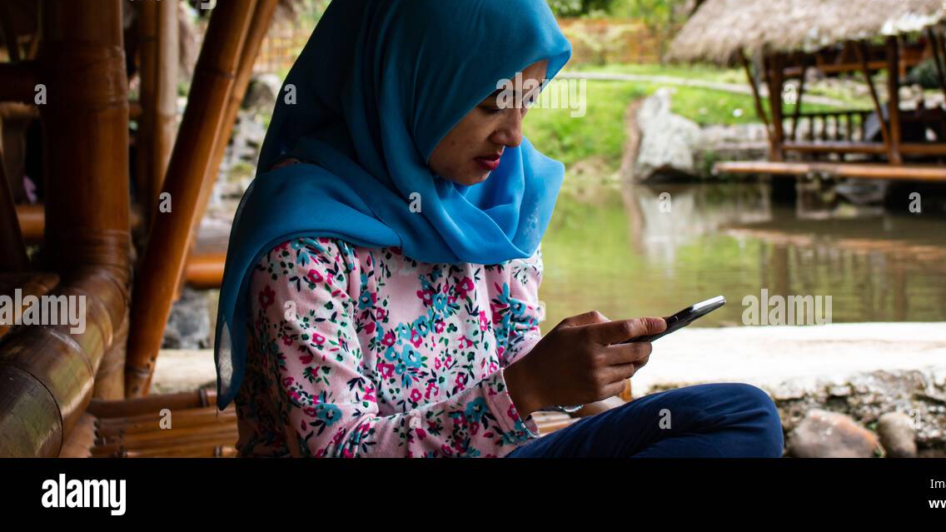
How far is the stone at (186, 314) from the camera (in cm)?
532.4
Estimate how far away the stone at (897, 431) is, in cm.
362.7
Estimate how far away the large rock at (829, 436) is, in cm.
352.9
